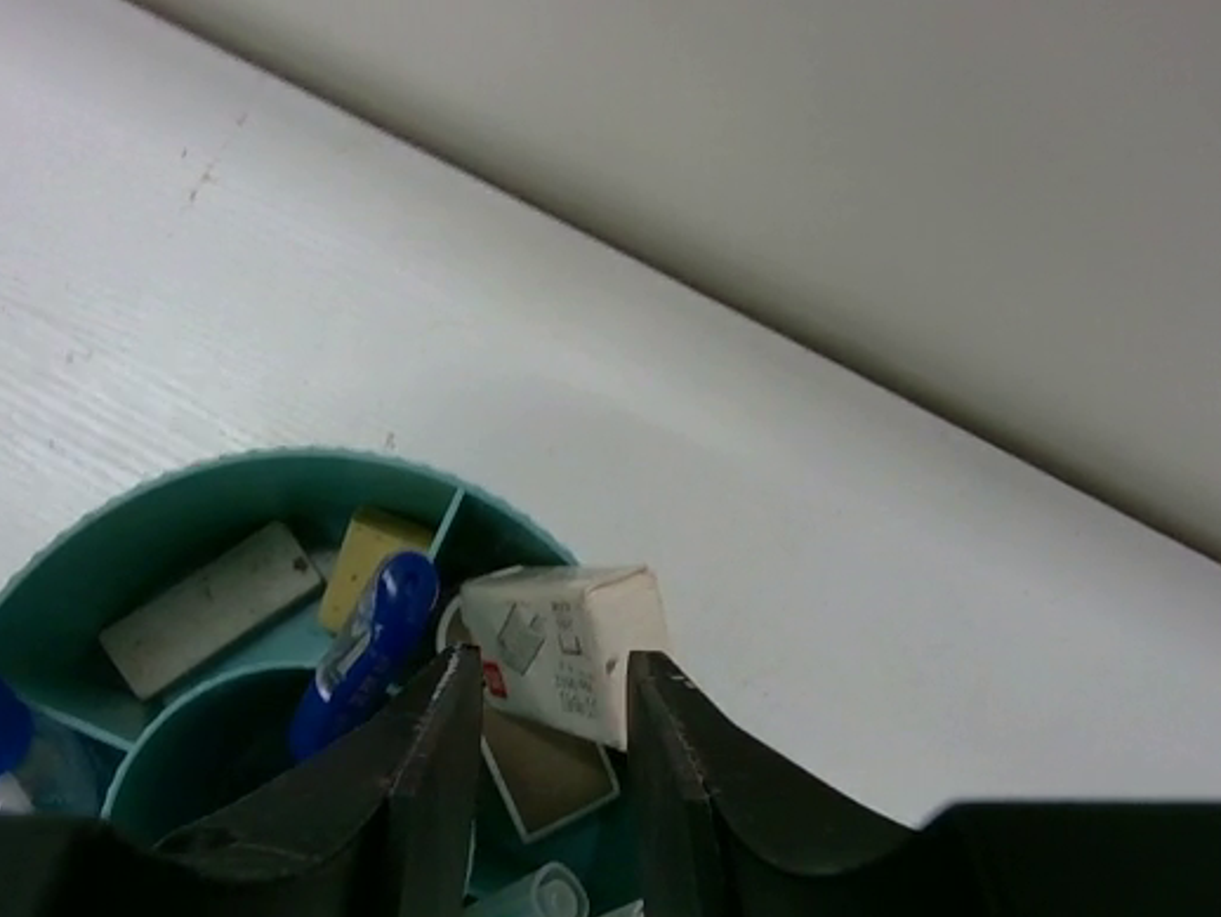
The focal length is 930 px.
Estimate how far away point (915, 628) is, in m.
0.305
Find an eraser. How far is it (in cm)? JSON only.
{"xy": [253, 583], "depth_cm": 23.4}
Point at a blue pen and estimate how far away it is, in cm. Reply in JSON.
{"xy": [373, 647], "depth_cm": 12.8}
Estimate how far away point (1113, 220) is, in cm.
21.6
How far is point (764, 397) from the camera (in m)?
0.310
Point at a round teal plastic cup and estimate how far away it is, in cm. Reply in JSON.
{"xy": [173, 760], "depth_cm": 16.9}
